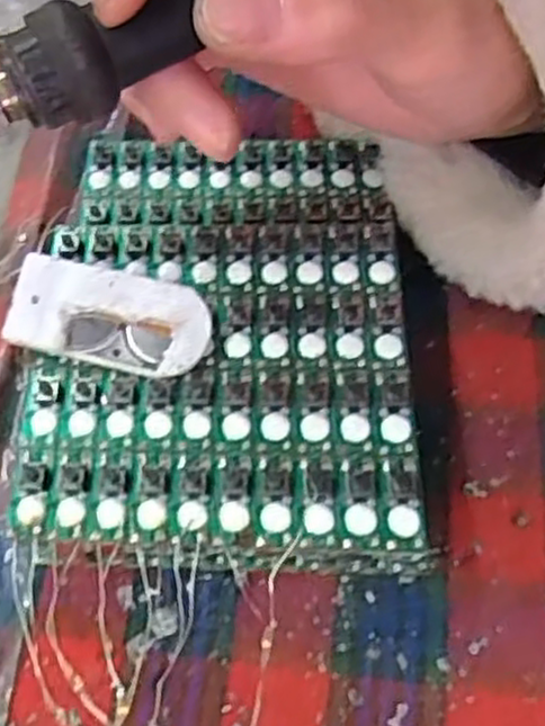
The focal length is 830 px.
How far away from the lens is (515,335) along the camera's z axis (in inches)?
9.79

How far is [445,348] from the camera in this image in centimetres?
24.8

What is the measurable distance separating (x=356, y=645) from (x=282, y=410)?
5.9 centimetres

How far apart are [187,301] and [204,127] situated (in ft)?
0.165

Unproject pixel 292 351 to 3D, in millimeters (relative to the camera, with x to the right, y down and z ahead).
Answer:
(5, -3, 215)

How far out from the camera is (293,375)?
0.212 m

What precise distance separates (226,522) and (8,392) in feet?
0.277

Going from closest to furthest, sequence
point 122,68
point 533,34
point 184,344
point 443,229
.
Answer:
point 122,68, point 533,34, point 184,344, point 443,229

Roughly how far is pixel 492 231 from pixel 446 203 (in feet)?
0.063

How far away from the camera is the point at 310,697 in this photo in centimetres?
20.8

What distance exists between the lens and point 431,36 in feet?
0.548

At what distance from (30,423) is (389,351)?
9.1 cm

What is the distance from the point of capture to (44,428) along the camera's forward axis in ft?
0.671

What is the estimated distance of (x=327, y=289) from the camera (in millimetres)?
223

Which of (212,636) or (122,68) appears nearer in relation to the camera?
(122,68)

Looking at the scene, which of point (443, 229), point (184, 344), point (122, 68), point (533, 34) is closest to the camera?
point (122, 68)

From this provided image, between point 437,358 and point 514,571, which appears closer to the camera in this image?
point 514,571

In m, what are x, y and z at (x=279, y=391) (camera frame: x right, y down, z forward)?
(0.001, 0.006, 0.210)

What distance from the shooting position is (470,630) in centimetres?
21.4

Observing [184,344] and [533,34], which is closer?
[533,34]

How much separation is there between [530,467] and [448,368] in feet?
0.111

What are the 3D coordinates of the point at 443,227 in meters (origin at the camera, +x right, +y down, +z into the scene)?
(0.047, -0.038, 0.235)

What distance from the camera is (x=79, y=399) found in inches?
8.15
